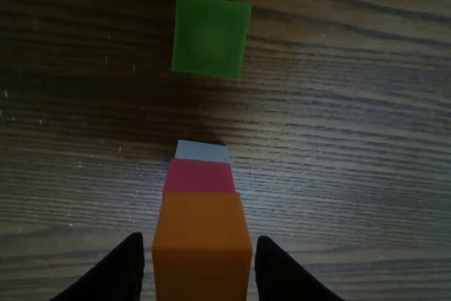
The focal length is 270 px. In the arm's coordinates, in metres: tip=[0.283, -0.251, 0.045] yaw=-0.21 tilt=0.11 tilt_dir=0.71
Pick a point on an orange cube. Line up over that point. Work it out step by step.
Orange cube: pixel (202, 267)
Spot straight below the gripper: (196, 177)
Gap right in the picture ≈ 0.002 m
Gap up in the picture ≈ 0.014 m, ignoring height (the point only appears below the landing spot because of the viewpoint)
Picture right, in the arm's axes = (cos(yaw), sin(yaw)) = (cos(-0.21), sin(-0.21)) = (0.978, -0.208)
Picture up, in the arm's axes = (-sin(yaw), cos(yaw)) = (0.208, 0.978)
Move = gap right × picture right + gap up × picture up = 0.002 × (0.978, -0.208) + 0.014 × (0.208, 0.978) = (0.005, 0.013) m
Target = tip + move = (0.283, -0.251) + (0.005, 0.013) = (0.288, -0.238) m
Length of the move = √(0.005² + 0.013²) = 0.014 m
Lined up before the move (within 0.02 m)? 0.014 < 0.02, so yes
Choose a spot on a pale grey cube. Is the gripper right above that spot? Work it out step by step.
Pale grey cube: pixel (202, 152)
Spot straight below the gripper: (196, 177)
Gap right in the picture ≈ 0.003 m
Gap up in the picture ≈ 0.019 m
Picture right, in the arm's axes = (cos(yaw), sin(yaw)) = (cos(-0.21), sin(-0.21)) = (0.978, -0.208)
Picture up, in the arm's axes = (-sin(yaw), cos(yaw)) = (0.208, 0.978)
Move = gap right × picture right + gap up × picture up = 0.003 × (0.978, -0.208) + 0.019 × (0.208, 0.978) = (0.007, 0.018) m
Target = tip + move = (0.283, -0.251) + (0.007, 0.018) = (0.290, -0.233) m
Length of the move = √(0.007² + 0.018²) = 0.019 m
Lined up (within 0.02 m)? 0.019 < 0.02, so yes
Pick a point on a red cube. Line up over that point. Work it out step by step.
Red cube: pixel (200, 176)
Spot straight below the gripper: (196, 177)
Gap right in the picture ≈ 0.001 m
Gap up in the picture ≈ 0.022 m
Picture right, in the arm's axes = (cos(yaw), sin(yaw)) = (cos(-0.21), sin(-0.21)) = (0.978, -0.208)
Picture up, in the arm's axes = (-sin(yaw), cos(yaw)) = (0.208, 0.978)
Move = gap right × picture right + gap up × picture up = 0.001 × (0.978, -0.208) + 0.022 × (0.208, 0.978) = (0.006, 0.021) m
Target = tip + move = (0.283, -0.251) + (0.006, 0.021) = (0.289, -0.230) m
Length of the move = √(0.006² + 0.021²) = 0.022 m
Lined up before the move (within 0.02 m)? 0.022 ≥ 0.02, so no
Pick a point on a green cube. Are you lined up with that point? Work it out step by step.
Green cube: pixel (210, 38)
Spot straight below the gripper: (196, 177)
Gap right in the picture ≈ 0.006 m
Gap up in the picture ≈ 0.071 m
Picture right, in the arm's axes = (cos(yaw), sin(yaw)) = (cos(-0.21), sin(-0.21)) = (0.978, -0.208)
Picture up, in the arm's axes = (-sin(yaw), cos(yaw)) = (0.208, 0.978)
Move = gap right × picture right + gap up × picture up = 0.006 × (0.978, -0.208) + 0.071 × (0.208, 0.978) = (0.021, 0.068) m
Target = tip + move = (0.283, -0.251) + (0.021, 0.068) = (0.304, -0.183) m
Length of the move = √(0.021² + 0.068²) = 0.071 m
Lined up (within 0.02 m)? 0.071 ≥ 0.02, so no
